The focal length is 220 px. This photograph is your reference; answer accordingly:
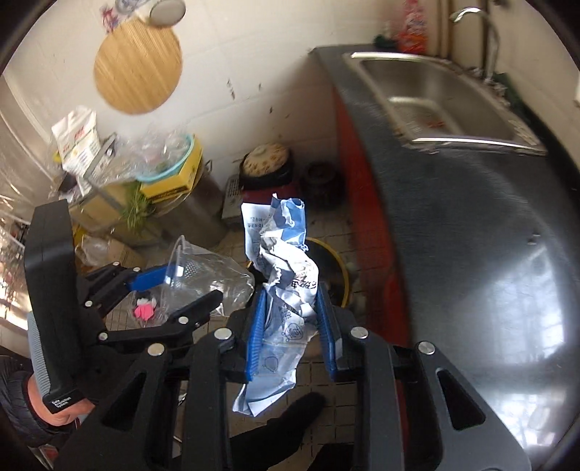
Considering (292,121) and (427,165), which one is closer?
(427,165)

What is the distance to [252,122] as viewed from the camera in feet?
3.130

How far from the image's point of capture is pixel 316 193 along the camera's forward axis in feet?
3.479

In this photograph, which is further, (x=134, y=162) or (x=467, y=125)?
(x=134, y=162)

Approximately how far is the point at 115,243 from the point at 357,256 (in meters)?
1.399

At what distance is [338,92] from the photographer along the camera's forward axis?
38.0 centimetres

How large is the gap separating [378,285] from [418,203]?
32.8 cm

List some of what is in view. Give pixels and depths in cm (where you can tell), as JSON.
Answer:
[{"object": "crumpled blue-and-white wrapper", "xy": [283, 286], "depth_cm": 10.8}, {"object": "dark desk", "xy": [489, 254]}, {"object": "yellow-rimmed bin", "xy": [339, 270], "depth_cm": 50.8}]

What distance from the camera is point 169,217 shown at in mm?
964

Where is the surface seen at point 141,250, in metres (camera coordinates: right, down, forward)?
(-1.080, 0.089, 1.356)

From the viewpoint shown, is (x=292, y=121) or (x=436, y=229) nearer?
(x=436, y=229)

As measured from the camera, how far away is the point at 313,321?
0.343ft

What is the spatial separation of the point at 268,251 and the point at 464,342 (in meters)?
0.194

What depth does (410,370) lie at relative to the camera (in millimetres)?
60

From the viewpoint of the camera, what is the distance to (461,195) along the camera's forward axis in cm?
21.1

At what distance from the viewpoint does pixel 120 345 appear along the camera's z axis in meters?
0.099

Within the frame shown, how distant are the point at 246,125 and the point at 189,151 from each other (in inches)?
11.90

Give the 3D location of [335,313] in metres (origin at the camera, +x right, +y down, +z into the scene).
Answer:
(0.019, 0.032, 0.091)
